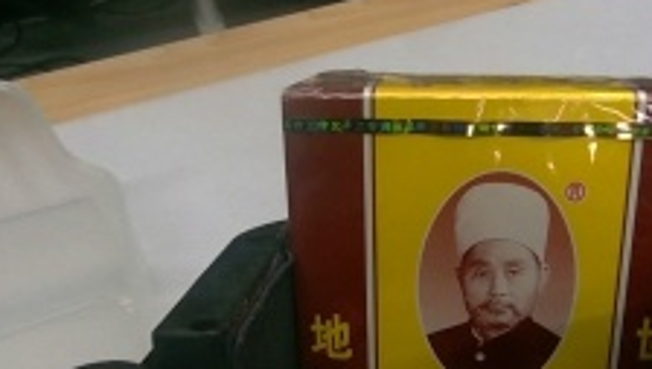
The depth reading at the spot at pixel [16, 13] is 150.1 cm.
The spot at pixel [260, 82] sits 38.9 cm from the camera.
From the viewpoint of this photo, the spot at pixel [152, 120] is 37.2 cm away.
